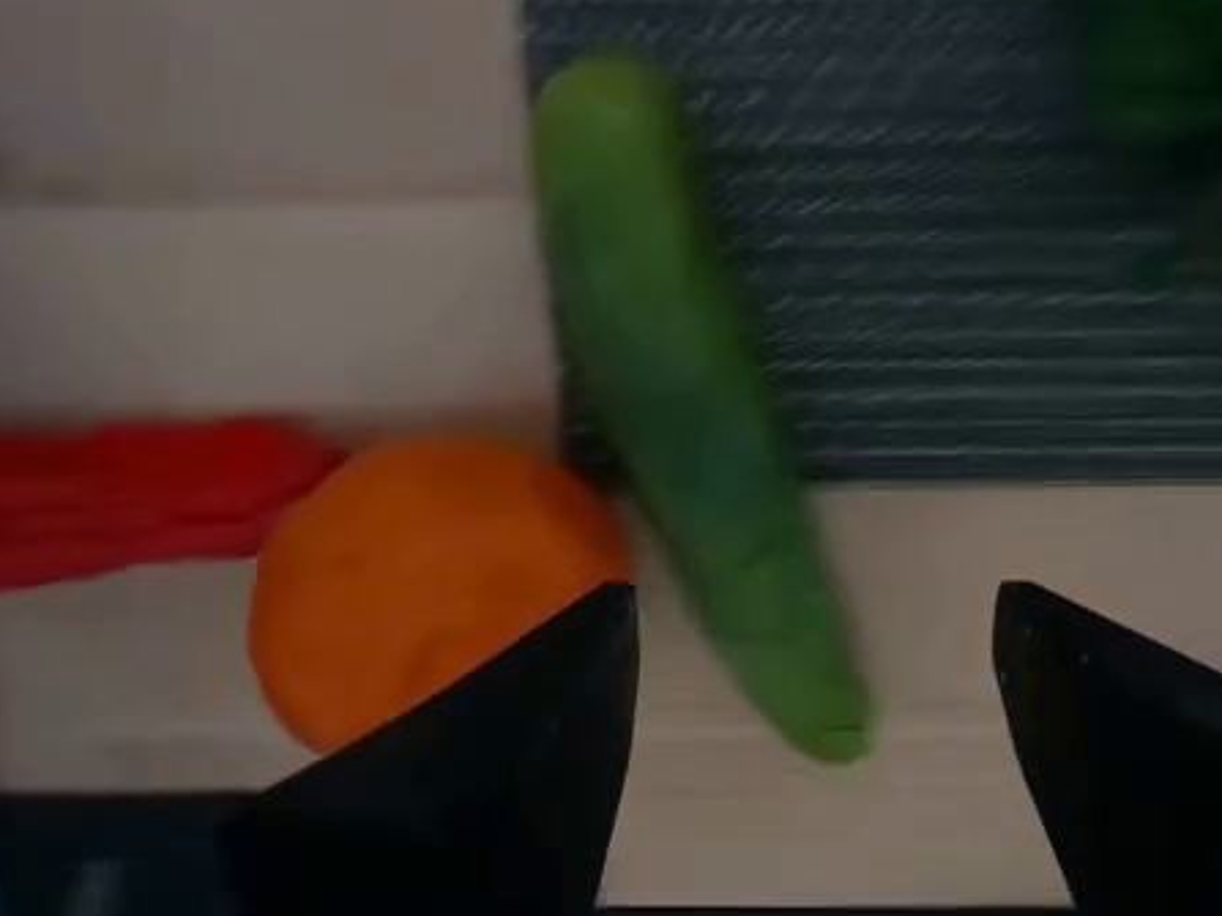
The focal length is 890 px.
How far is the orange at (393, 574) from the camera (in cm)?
16.9
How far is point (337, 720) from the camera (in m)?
0.165
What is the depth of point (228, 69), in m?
0.188
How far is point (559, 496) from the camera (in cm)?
18.1
